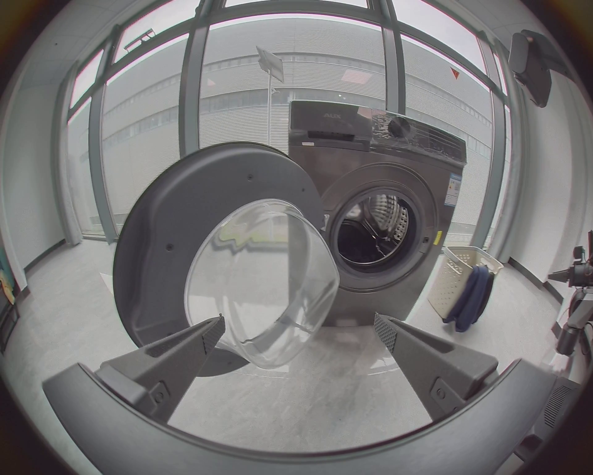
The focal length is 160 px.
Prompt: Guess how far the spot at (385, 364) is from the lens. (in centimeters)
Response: 49.3 centimeters

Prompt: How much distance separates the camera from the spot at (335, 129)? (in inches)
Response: 13.7 inches

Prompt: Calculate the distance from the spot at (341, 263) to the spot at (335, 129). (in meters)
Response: 0.407 meters

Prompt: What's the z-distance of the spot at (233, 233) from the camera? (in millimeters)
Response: 206 millimeters

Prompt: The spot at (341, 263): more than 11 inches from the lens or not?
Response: Yes

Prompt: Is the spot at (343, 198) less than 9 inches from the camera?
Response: No

